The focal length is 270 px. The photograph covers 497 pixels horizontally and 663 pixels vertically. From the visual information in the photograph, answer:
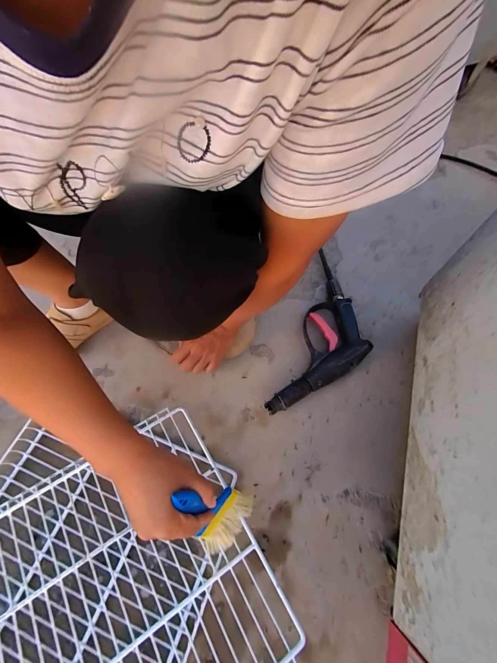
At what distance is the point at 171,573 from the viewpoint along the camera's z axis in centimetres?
39.4

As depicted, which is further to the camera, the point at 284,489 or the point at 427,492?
the point at 284,489

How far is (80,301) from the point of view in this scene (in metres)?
0.50

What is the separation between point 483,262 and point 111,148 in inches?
17.02

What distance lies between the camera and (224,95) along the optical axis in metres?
0.15

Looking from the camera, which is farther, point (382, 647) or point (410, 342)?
point (410, 342)

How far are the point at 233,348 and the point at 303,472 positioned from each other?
0.818 feet

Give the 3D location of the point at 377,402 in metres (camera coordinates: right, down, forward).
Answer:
(0.244, 0.134, 0.511)

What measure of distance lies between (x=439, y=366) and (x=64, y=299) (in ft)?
2.04

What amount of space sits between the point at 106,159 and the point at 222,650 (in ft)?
1.81

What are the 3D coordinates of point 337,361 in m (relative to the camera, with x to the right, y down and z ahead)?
(0.167, 0.057, 0.507)

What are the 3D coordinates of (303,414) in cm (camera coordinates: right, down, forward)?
(10.2, 15.4, 50.1)

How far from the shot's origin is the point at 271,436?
48.5cm

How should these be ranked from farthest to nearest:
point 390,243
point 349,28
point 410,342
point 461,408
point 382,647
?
point 390,243, point 410,342, point 382,647, point 461,408, point 349,28

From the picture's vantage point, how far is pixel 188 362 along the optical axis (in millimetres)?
498

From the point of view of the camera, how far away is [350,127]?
0.15 meters

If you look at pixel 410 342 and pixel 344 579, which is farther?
pixel 410 342

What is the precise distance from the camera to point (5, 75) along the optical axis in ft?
0.40

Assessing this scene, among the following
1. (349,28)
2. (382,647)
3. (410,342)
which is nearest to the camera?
(349,28)

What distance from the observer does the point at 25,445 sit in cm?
46.8

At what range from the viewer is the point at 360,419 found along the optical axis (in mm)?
497

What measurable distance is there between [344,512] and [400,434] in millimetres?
168

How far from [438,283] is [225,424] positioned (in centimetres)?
45.0
